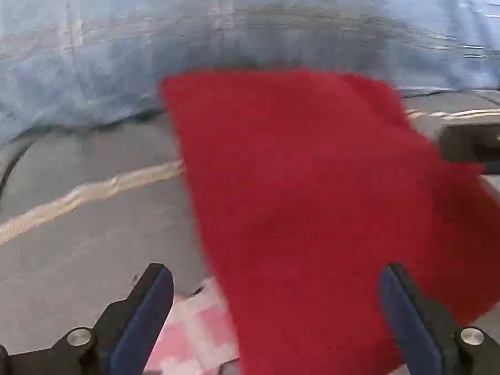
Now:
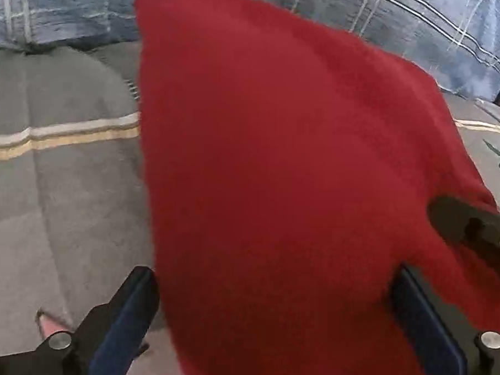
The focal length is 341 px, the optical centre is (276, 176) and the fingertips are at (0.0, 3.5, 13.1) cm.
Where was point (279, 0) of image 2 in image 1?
[274, 57]
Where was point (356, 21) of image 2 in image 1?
[343, 57]
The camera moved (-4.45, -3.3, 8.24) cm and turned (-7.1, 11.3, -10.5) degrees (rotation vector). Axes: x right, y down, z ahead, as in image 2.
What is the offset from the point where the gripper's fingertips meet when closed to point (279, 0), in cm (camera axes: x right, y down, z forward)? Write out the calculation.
In image 1: (274, 57)
Lens distortion: noticeable, but triangulation still works here
Corrected for the turn = (274, 57) rotated by (7.1, -11.3, 10.5) degrees = (232, 0)
Parallax in x = 232 − 279 = -47 px
Pixels from centre = 232 − 276 = -44 px
Depth = (focal length × move right − pixels from centre × move ahead) ÷ parallax = (341 × (-4.45) − (-44) × 8.24) ÷ (-47) = (-1517.45 − (-362.56)) ÷ (-47) = -1154.89 ÷ (-47) = 24.6 cm
Right of the camera ≈ 0.3 cm
Down from the camera ≈ -14.0 cm
Offset = (right, down, depth) − fingertips = (0.3, -14.0, 24.6) − (0.0, 3.5, 13.1) = (0.3, -17.5, 11.5) cm
If I closed now, would that point be between the fingertips? no
